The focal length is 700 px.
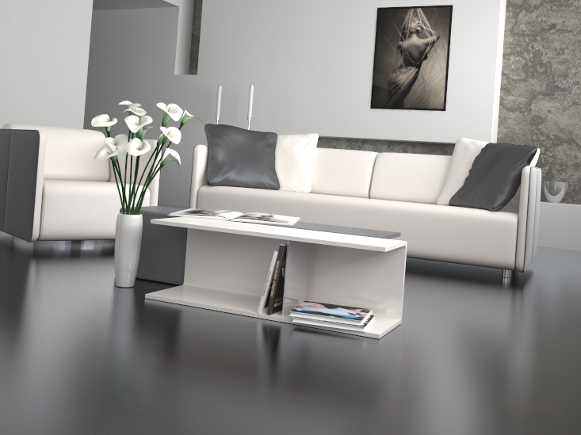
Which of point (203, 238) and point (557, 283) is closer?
point (203, 238)

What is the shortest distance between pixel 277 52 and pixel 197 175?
287 centimetres

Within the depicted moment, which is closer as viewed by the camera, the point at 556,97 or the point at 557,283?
the point at 557,283

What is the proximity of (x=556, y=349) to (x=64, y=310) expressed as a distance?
173 cm

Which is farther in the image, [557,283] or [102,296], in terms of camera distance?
[557,283]

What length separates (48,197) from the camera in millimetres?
3804

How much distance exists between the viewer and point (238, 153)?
495 centimetres

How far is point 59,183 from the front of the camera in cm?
386

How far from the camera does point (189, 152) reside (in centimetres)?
778

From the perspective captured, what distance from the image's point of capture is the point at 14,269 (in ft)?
10.7

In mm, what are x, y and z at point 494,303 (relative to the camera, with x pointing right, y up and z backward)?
(936, -393, -3264)

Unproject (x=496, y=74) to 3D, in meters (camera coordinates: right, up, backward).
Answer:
(1.89, 1.31, -6.32)

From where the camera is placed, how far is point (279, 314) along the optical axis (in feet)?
8.65

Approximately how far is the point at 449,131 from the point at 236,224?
4131 millimetres

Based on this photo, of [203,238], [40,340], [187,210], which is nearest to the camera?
[40,340]

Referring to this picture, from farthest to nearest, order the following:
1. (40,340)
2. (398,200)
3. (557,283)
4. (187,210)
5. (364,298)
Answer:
(398,200) → (557,283) → (187,210) → (364,298) → (40,340)

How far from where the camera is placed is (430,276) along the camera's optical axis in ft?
12.9

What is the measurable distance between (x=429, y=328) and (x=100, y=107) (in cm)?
656

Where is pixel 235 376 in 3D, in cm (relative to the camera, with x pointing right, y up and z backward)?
(-15, -42, -191)

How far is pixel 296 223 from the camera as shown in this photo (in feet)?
10.1

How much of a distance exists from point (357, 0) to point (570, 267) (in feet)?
11.3

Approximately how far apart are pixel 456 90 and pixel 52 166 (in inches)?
149

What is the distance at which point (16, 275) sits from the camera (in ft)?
10.2
